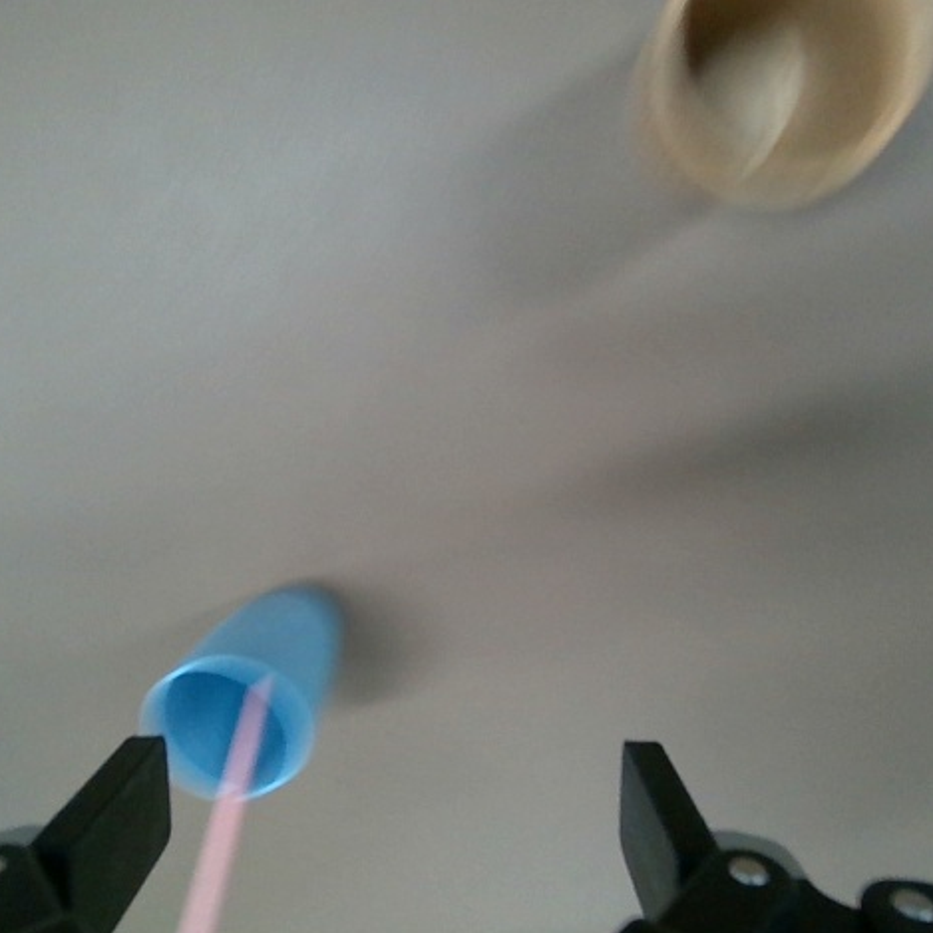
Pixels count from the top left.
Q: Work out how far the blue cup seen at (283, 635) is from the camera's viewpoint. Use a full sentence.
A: Seen from the camera, the blue cup lies at a depth of 0.406 m.
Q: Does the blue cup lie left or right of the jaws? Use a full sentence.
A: Measured against the claw, the blue cup lies left.
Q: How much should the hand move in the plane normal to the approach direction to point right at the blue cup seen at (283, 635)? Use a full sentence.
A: The sideways and vertical offset from the gripper's axis to the blue cup seen at (283, 635) is 0.077 m left and 0.051 m down.
